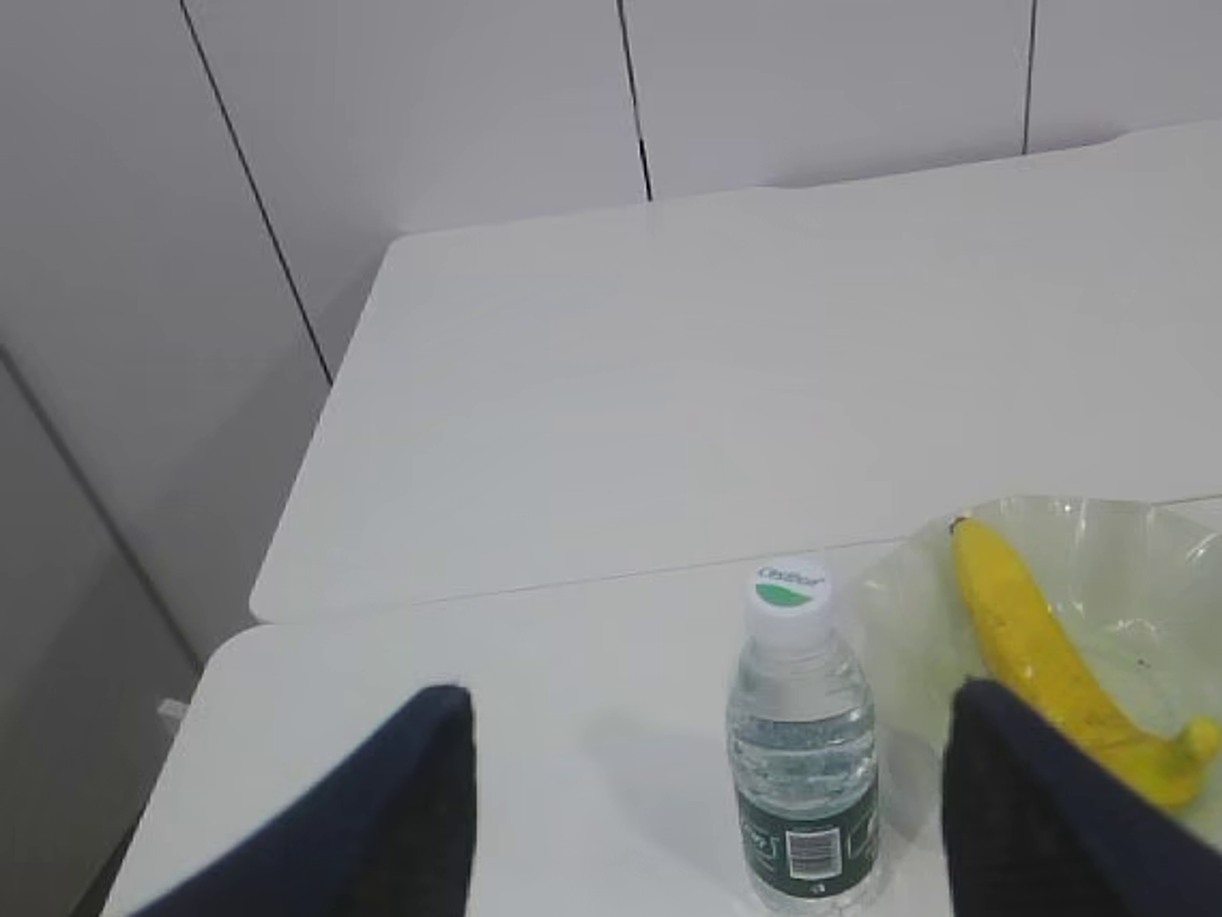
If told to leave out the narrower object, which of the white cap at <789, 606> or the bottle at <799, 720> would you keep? the bottle
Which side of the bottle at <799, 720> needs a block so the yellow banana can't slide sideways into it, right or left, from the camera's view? right
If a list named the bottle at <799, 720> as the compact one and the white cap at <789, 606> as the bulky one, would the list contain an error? yes
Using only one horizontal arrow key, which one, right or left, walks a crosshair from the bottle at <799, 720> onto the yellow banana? right
